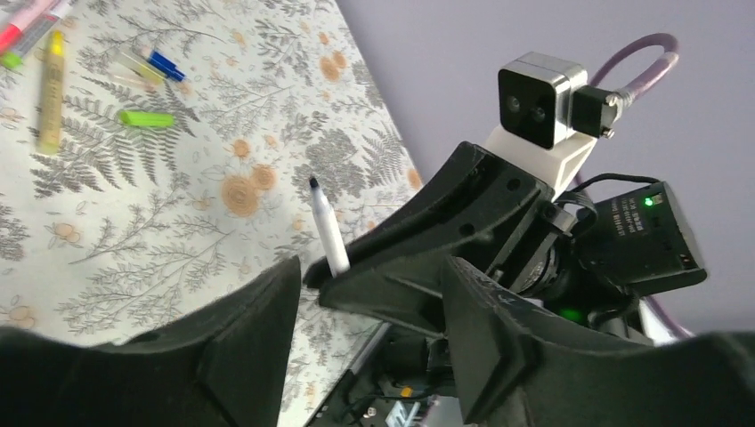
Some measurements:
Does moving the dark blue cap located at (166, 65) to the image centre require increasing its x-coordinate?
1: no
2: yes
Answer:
2: yes
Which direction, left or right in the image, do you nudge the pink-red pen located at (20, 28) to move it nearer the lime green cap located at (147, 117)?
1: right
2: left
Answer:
1: right
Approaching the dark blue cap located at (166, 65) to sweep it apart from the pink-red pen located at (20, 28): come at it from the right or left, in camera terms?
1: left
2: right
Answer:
1: left
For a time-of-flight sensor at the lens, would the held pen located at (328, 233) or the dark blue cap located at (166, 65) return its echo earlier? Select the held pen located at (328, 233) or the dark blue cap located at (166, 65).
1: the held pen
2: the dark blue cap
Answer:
1: the held pen
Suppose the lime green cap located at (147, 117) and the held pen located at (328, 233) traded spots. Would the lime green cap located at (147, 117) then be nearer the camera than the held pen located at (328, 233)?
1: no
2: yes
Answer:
2: yes
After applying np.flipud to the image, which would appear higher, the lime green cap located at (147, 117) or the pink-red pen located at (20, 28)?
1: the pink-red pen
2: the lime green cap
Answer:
2: the lime green cap
